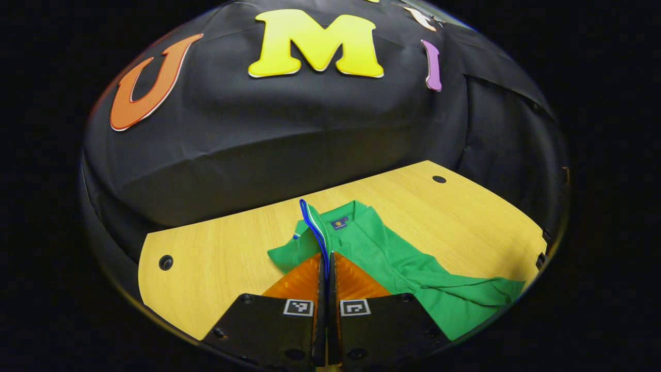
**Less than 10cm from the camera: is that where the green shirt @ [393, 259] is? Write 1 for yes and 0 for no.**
0

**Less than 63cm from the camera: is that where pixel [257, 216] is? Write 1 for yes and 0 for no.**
1

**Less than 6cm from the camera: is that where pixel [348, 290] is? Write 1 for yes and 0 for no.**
0

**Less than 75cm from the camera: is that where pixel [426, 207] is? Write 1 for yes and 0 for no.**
1

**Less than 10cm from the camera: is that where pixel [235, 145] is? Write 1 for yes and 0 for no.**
0

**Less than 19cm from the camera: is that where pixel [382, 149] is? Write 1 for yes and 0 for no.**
0

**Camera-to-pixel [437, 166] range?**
54.7cm

